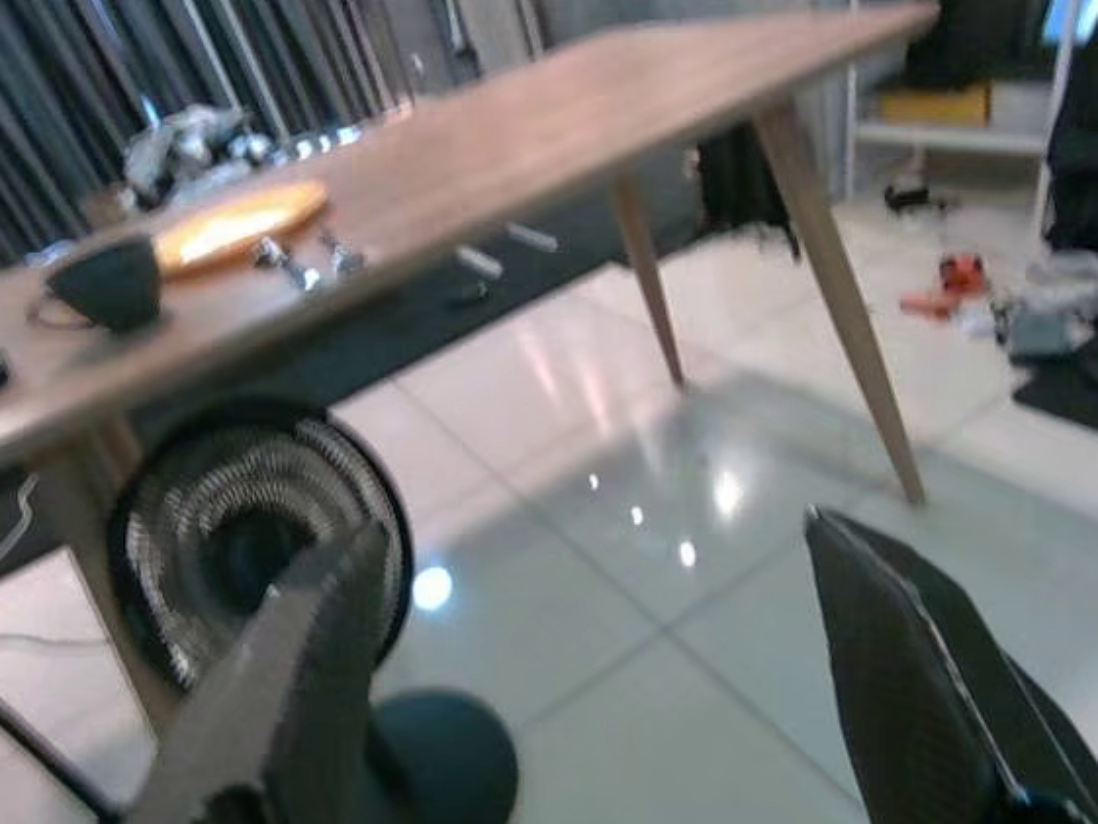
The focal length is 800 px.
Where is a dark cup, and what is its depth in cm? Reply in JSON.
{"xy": [108, 284], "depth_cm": 58.0}
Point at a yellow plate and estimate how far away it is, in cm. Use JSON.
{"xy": [226, 229], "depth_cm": 74.7}
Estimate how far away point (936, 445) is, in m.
1.196
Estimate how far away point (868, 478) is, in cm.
117.5
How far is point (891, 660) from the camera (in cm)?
8.4
